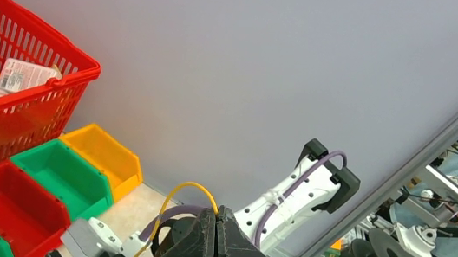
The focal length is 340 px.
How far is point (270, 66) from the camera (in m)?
0.721
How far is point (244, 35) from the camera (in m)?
0.704
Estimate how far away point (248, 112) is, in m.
0.786
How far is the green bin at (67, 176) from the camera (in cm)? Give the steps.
Real span ≈ 18.5 cm
Opposite edges: (37, 147), (103, 212)
Apparent span = sqrt((103 - 37)^2 + (212 - 147)^2) = 93 px
Distance = focal length * real span / apparent span = 340 * 18.5 / 93 = 67.6 cm
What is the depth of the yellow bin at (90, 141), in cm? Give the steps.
Real span ≈ 18.5 cm
Opposite edges: (82, 128), (134, 188)
Apparent span = sqrt((134 - 82)^2 + (188 - 128)^2) = 79 px
Distance = focal length * real span / apparent span = 340 * 18.5 / 79 = 79.6 cm
